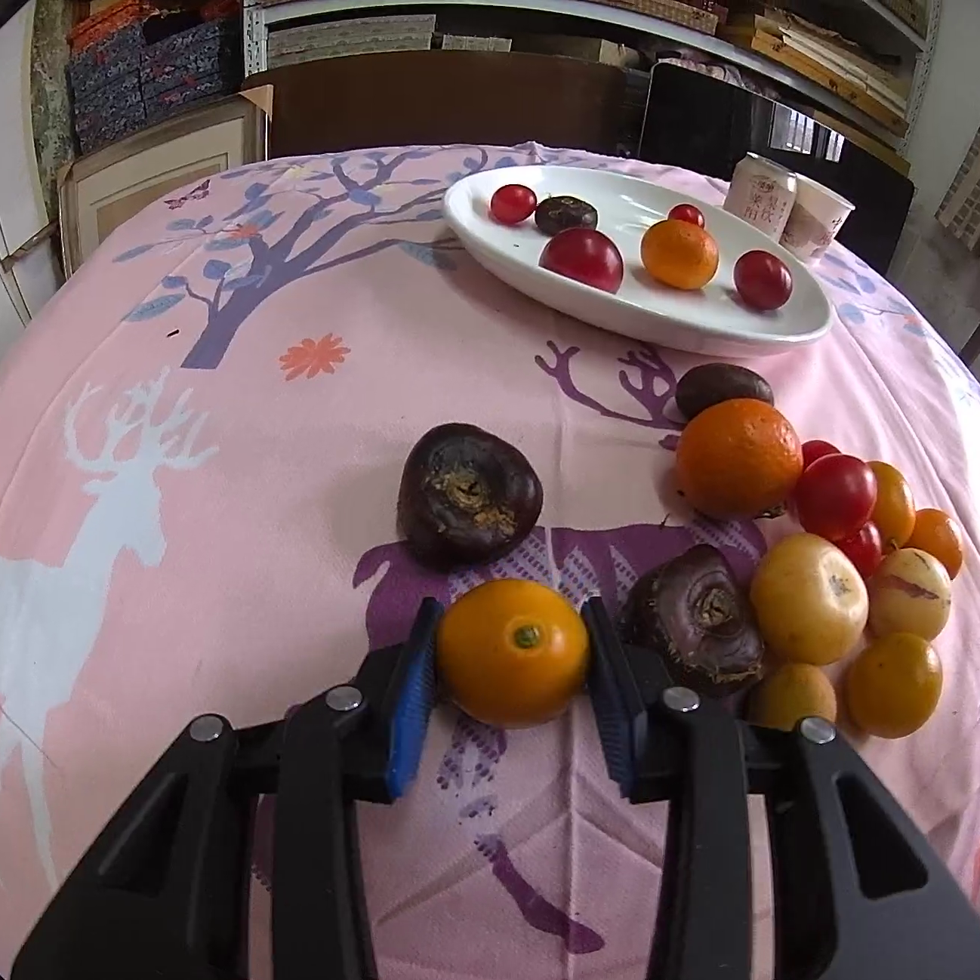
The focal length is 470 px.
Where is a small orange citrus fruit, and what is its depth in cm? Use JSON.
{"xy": [512, 651], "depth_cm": 9.0}
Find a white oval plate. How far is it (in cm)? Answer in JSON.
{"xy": [669, 318], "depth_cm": 17.1}
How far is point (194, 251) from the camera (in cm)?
24.8
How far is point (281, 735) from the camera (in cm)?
7.3
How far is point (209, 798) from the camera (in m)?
0.05
